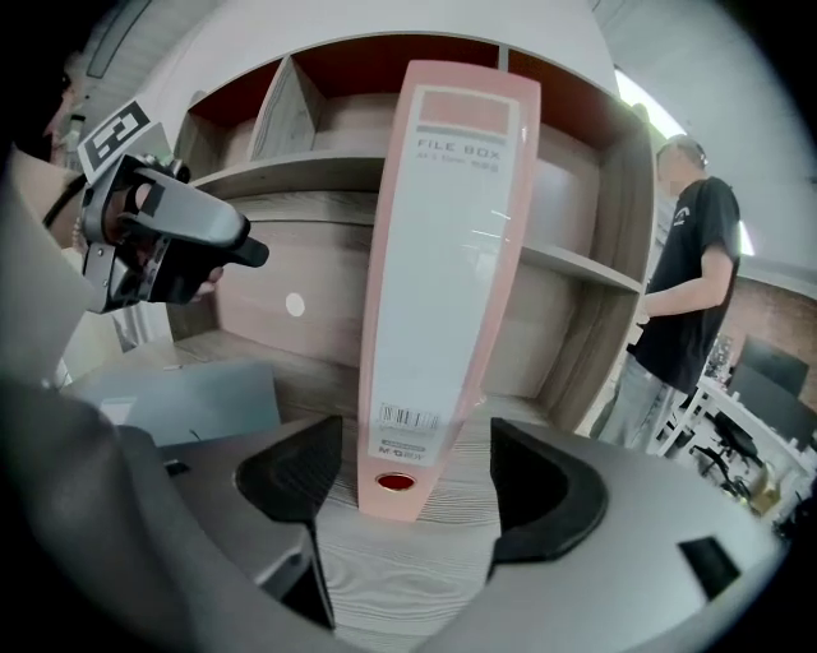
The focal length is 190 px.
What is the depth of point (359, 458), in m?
0.114
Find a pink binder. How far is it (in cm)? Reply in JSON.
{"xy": [457, 175], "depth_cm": 6.0}
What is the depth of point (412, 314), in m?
0.079
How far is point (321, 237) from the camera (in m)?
0.316
